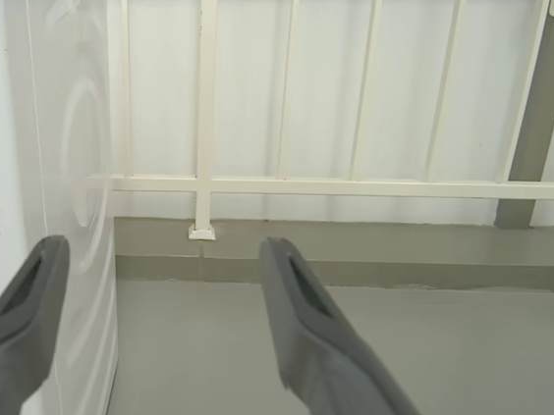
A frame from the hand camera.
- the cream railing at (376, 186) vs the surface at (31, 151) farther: the cream railing at (376, 186)
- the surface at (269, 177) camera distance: 143.5 cm
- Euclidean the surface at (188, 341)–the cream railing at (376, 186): 67.9 cm
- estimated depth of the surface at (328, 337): 8.3 cm
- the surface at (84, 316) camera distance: 54.6 cm
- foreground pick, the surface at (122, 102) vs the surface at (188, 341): the surface at (188, 341)
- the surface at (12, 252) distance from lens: 34.3 cm
